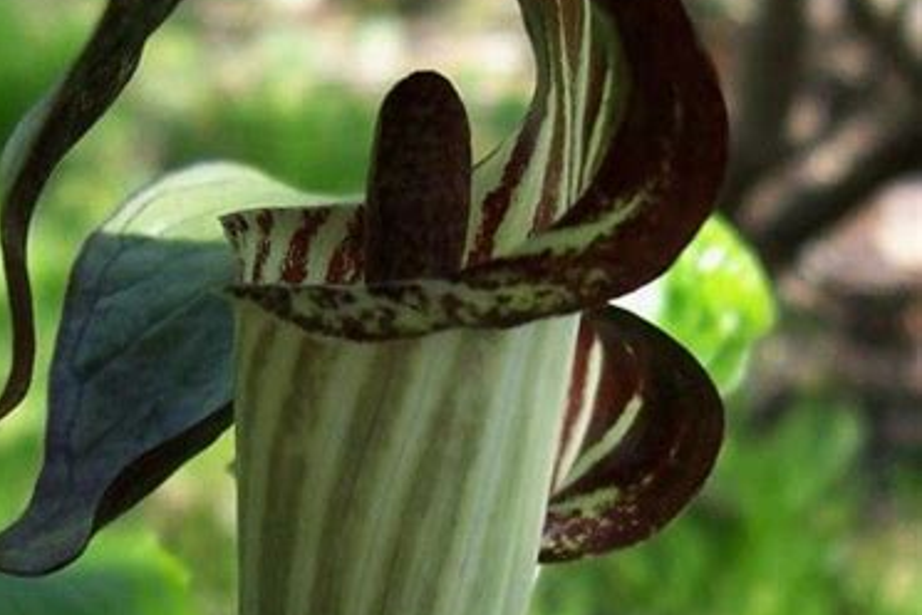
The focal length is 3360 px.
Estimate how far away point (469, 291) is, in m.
0.226
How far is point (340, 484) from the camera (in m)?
0.239
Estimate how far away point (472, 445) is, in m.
0.236
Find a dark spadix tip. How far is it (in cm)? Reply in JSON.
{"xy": [417, 184], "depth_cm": 25.4}
